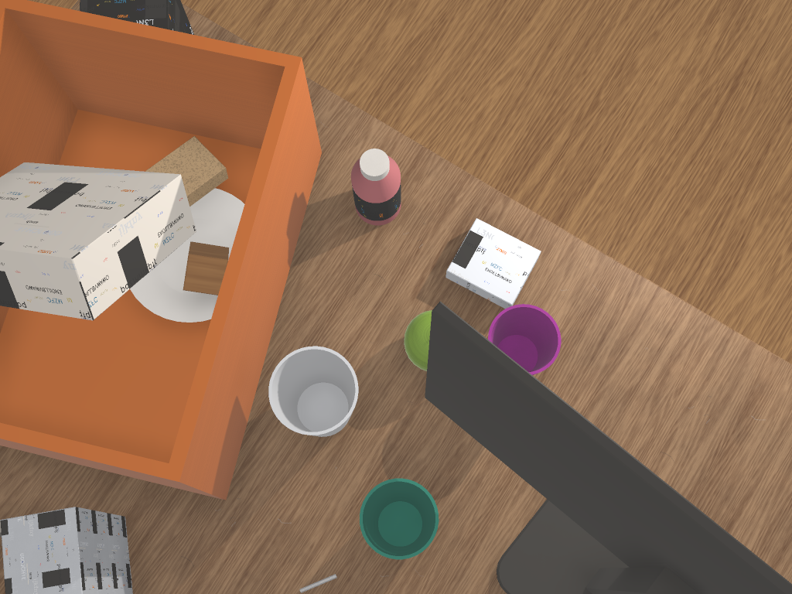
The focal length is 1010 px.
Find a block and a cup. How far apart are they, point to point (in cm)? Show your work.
Block: at (205, 267), depth: about 105.2 cm
Cup: at (313, 391), depth: about 107.3 cm
Gap across the image: about 17.2 cm
Depth gap = 107.3 - 105.2 = 2.1 cm
Straight-line distance = sqrt(gap across the image^2 + depth gap^2) = sqrt(17.2^2 + 2.1^2) = 17.3 cm
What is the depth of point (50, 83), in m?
1.08
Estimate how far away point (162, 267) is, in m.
1.11
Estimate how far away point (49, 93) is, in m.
1.09
